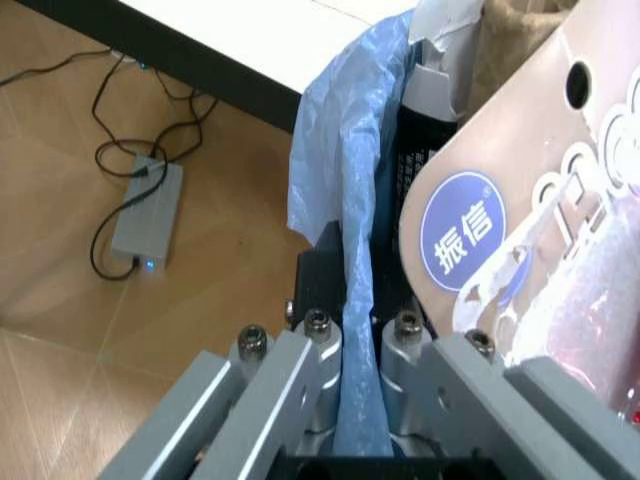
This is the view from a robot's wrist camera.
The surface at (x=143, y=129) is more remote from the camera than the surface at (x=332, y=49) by 82.5 cm.
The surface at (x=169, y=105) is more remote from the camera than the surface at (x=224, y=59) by 92.7 cm.
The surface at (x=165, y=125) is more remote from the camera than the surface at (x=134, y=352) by 28.1 cm.
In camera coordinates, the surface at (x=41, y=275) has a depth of 81.2 cm.
